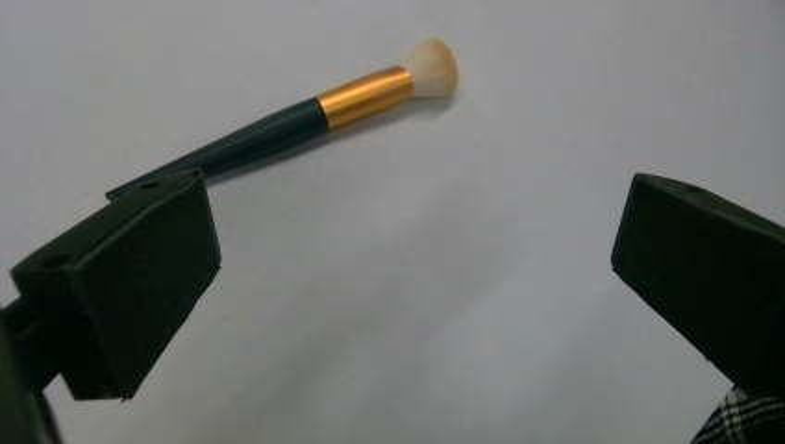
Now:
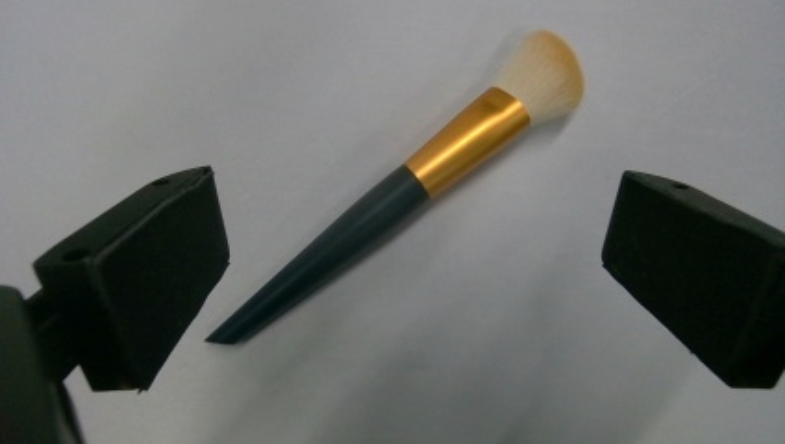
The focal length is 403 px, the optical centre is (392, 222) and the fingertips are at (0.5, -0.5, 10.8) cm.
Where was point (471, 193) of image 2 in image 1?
[366, 139]
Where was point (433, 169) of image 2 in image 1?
[335, 102]
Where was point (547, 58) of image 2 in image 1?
[433, 53]
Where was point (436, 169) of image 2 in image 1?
[337, 102]
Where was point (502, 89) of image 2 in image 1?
[399, 68]
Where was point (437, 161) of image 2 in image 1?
[339, 97]
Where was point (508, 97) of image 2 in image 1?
[401, 70]
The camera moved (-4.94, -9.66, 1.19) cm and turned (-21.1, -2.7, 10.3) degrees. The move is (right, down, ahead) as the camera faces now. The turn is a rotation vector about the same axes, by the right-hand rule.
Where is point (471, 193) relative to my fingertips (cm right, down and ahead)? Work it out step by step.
In image 1: (366, 139)
Lens distortion: small
Without the rotation = (366, 139) rotated by (21.1, 2.7, -10.3) degrees = (351, -30)
Parallax in y = -30 - 193 = -223 px
Pixels from centre = -30 - 222 = -252 px
Depth = (focal length · move down - pixels from centre · move ahead) / parallax = (403 · (-9.66) - (-252) · 1.19) / (-223) = (-3892.98 - (-299.88)) / (-223) = -3593.1 / (-223) = 16.1 cm
Right of the camera = (x - centre x) · depth / focal length = (471 - 392) · 16.1 / 403 = 3.2 cm
Down from the camera = (y - centre y) · depth / focal length = (193 - 222) · 16.1 / 403 = -1.2 cm
From the fingertips = (right, down, depth) - fingertips = (3.2, -1.2, 16.1) - (0.5, -0.5, 10.8) = (2.7, -0.7, 5.3) cm
Is that point where the fingertips would close? no
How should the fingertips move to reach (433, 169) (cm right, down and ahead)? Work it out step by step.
In image 1: (335, 102)
Lens distortion: small
Without the rotation = (335, 102) rotated by (21.1, 2.7, -10.3) degrees = (305, -72)
Parallax in y = -72 - 169 = -241 px
Pixels from centre = -72 - 222 = -294 px
Depth = (focal length · move down - pixels from centre · move ahead) / parallax = (403 · (-9.66) - (-294) · 1.19) / (-241) = (-3892.98 - (-349.86)) / (-241) = -3543.12 / (-241) = 14.7 cm
Right of the camera = (x - centre x) · depth / focal length = (433 - 392) · 14.7 / 403 = 1.5 cm
Down from the camera = (y - centre y) · depth / focal length = (169 - 222) · 14.7 / 403 = -1.9 cm
From the fingertips = (right, down, depth) - fingertips = (1.5, -1.9, 14.7) - (0.5, -0.5, 10.8) = (1.0, -1.4, 3.9) cm
Is that point where the fingertips would close? no
